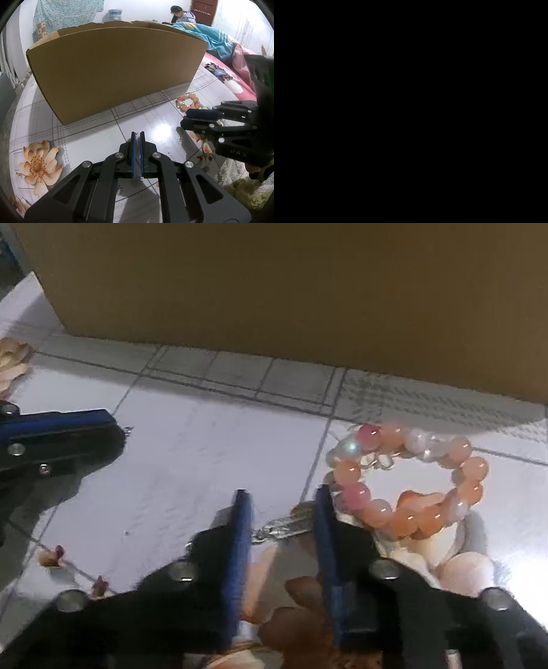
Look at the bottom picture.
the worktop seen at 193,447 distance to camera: 152 mm.
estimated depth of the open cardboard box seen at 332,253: 113 mm.
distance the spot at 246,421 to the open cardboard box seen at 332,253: 76 mm.
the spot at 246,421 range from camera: 156 mm.
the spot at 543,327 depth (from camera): 106 mm.
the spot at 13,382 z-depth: 194 mm.
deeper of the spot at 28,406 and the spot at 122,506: The spot at 28,406.
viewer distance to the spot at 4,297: 258 mm.
